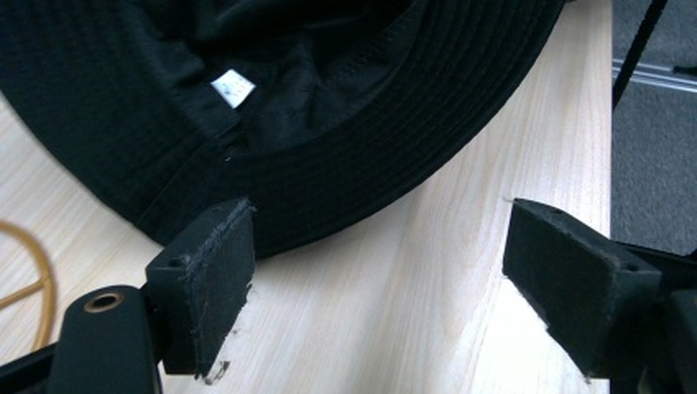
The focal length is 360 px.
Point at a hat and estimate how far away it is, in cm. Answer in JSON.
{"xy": [296, 104], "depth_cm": 22.5}
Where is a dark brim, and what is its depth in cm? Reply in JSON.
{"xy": [97, 102], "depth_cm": 18.7}
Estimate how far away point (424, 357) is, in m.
0.170
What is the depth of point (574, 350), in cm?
7.4
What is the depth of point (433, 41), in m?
0.169
